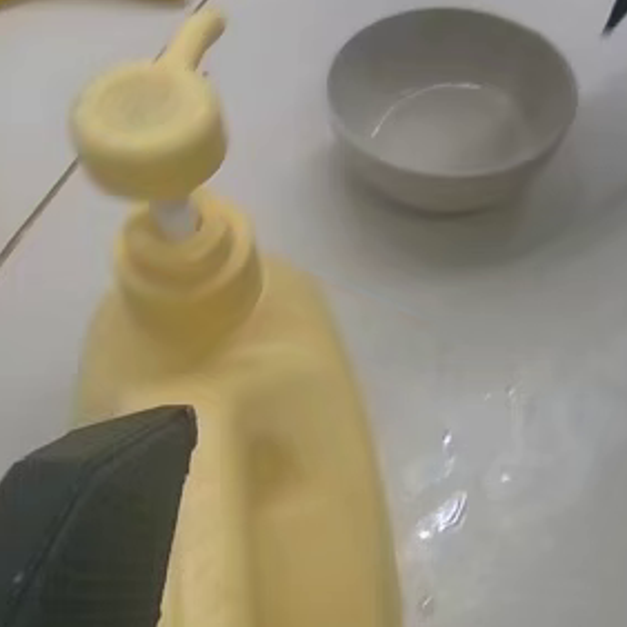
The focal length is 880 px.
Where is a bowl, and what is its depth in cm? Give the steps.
Position in the image: (450, 101)
Endpoints: (330, 111), (574, 111)
Span in the image = 574 - 330 = 244 px
Physical span ~ 11.7 cm
Distance = focal length * physical span / span in the image = 880 * 11.7 / 244 = 42.2 cm
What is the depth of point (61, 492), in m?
0.07
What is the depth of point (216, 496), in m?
0.16
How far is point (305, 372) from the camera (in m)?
0.19
